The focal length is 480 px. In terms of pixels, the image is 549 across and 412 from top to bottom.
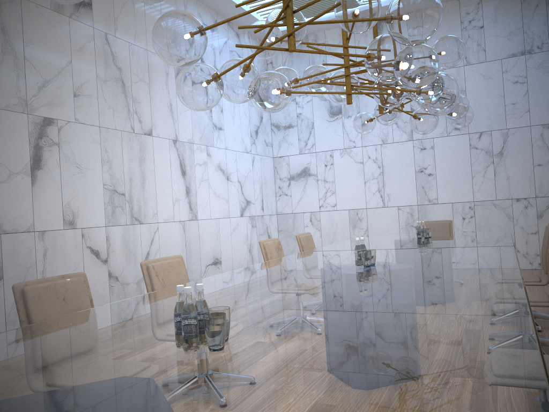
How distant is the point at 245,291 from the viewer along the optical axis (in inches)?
108

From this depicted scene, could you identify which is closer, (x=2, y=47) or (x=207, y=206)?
(x=2, y=47)

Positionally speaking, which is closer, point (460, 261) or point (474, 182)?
point (460, 261)

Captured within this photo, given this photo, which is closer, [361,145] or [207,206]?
[207,206]

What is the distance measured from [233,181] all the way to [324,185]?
213 cm

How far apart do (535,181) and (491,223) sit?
1.02 meters

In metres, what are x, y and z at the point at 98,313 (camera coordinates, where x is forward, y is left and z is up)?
(2.37, 0.88, -0.54)

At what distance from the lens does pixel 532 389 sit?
3.56 ft

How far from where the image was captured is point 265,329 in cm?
182

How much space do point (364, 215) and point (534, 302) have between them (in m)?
5.89

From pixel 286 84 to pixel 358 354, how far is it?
2172 millimetres

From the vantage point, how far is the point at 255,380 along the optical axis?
1.27 meters

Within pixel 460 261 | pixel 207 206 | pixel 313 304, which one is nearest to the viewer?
pixel 313 304

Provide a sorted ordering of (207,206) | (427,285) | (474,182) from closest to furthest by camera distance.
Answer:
(427,285) < (207,206) < (474,182)

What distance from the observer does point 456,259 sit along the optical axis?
362 cm

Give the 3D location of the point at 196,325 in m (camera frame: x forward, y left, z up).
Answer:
(1.57, 0.26, -0.39)

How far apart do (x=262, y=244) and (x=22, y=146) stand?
2.72 metres

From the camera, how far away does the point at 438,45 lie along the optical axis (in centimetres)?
409

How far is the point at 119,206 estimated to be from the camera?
616cm

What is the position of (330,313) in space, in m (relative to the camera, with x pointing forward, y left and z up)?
(2.03, -0.24, -0.46)

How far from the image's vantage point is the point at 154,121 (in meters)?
6.90

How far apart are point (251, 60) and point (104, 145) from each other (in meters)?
3.69

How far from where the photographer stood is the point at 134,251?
6.35 m
